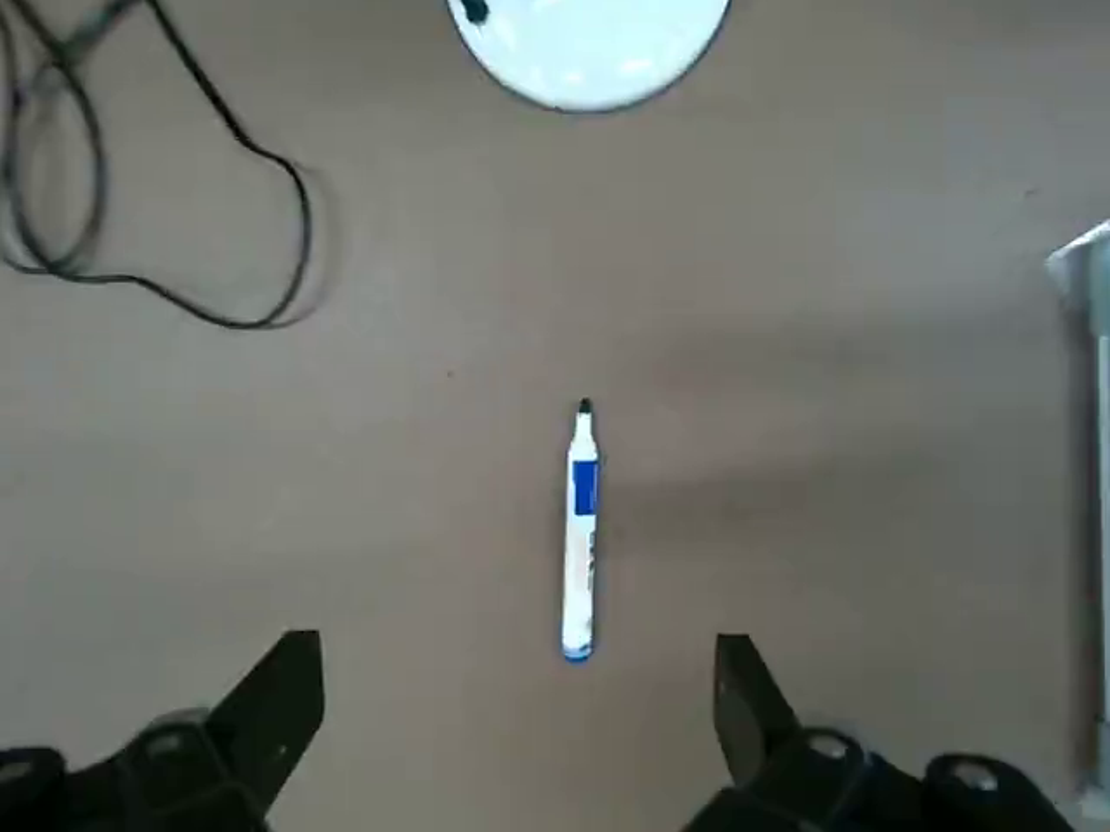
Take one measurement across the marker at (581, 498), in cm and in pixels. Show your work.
Real size ≈ 13.9 cm
Edge pixels: (576, 661), (585, 399)
Size in pixels = √((585 − 576)² + (661 − 399)²) = 262 px
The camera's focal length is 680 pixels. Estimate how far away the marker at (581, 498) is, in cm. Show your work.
Distance = focal length × real size / size in pixels = 680 × 13.9 / 262 = 36.1 cm
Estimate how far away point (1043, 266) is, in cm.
32.7
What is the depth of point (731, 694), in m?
0.122
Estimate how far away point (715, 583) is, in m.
0.352
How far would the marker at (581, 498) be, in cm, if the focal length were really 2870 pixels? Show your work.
Distance = focal length × real size / size in pixels = 2870 × 13.9 / 262 = 152.3 cm
